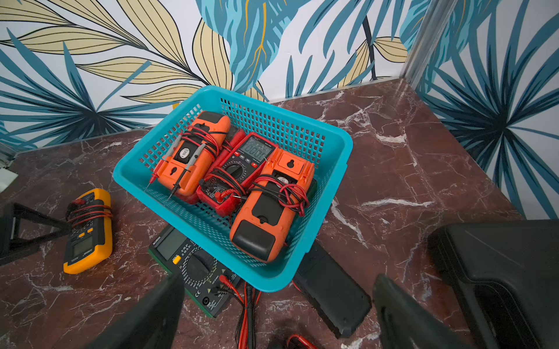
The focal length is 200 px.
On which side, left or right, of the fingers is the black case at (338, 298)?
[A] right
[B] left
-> A
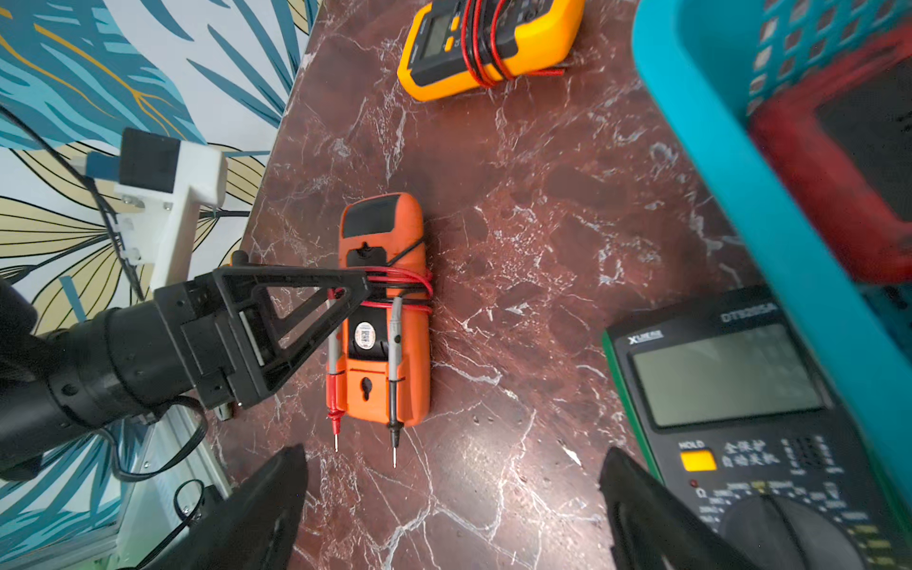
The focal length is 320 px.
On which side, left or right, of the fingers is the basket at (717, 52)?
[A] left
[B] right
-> B
